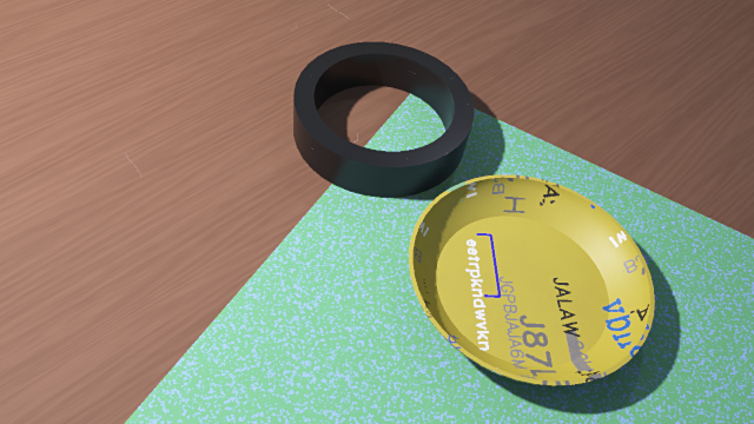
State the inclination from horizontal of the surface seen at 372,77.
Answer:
90°.
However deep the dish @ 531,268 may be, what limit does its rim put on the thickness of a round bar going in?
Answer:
11.1 centimeters.
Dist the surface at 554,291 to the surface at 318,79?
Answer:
16.6 centimeters.
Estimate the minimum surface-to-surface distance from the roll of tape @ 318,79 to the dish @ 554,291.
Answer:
1.5 centimeters.
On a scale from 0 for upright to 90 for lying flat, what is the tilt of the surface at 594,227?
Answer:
43°.
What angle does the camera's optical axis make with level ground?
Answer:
51°.
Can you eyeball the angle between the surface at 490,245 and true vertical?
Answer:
90°.
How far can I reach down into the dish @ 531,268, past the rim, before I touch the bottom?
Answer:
1.5 centimeters.
